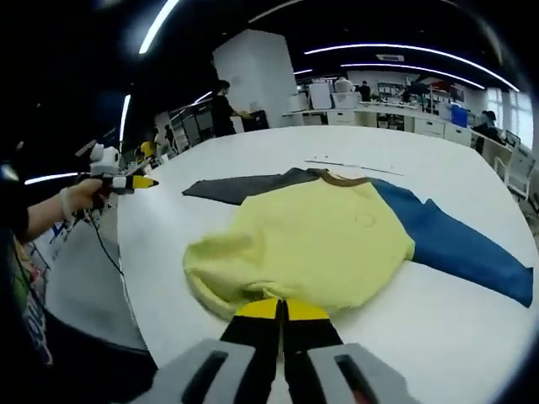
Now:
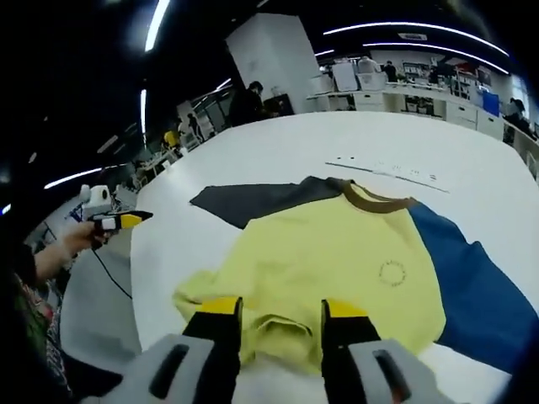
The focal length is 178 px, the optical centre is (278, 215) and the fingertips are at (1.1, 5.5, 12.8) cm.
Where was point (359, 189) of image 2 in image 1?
[332, 174]
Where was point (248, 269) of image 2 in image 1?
[250, 226]
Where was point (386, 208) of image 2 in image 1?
[355, 183]
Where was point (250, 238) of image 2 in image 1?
[248, 208]
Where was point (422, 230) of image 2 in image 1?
[384, 195]
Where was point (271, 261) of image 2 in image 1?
[267, 221]
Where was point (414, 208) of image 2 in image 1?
[377, 182]
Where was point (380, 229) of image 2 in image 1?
[351, 196]
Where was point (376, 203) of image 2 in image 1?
[346, 180]
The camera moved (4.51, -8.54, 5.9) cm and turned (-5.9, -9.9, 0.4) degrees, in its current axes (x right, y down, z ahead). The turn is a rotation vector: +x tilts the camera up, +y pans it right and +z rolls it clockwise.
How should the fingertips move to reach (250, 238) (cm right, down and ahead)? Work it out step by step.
Match in image 1: (248, 208)
Lens distortion: small
With the camera's turn undone = (248, 208) rotated by (5.9, 9.9, -0.4) degrees = (279, 190)
Parallax in y = 190 - 238 = -48 px
Pixels from centre = 190 - 215 = -25 px
Depth = (focal length · move down - pixels from centre · move ahead) / parallax = (178 · (-8.54) - (-25) · 5.9) / (-48) = (-1520.12 - (-147.5)) / (-48) = -1372.62 / (-48) = 28.6 cm
Right of the camera = (x - centre x) · depth / focal length = (250 - 278) · 28.6 / 178 = -4.5 cm
Down from the camera = (y - centre y) · depth / focal length = (238 - 215) · 28.6 / 178 = 3.7 cm
Offset = (right, down, depth) - fingertips = (-4.5, 3.7, 28.6) - (1.1, 5.5, 12.8) = (-5.6, -1.8, 15.8) cm
Would the fingertips close on that exact spot? no
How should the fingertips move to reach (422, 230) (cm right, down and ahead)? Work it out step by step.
Match in image 1: (384, 195)
Lens distortion: too large to triangulate
Depth ≈ 17.8 cm
Right of the camera ≈ 19.0 cm
Down from the camera ≈ 1.9 cm
Offset = (right, down, depth) - fingertips = (19.0, 1.9, 17.8) - (1.1, 5.5, 12.8) = (17.9, -3.6, 5.0) cm
Would the fingertips close on that exact spot? no
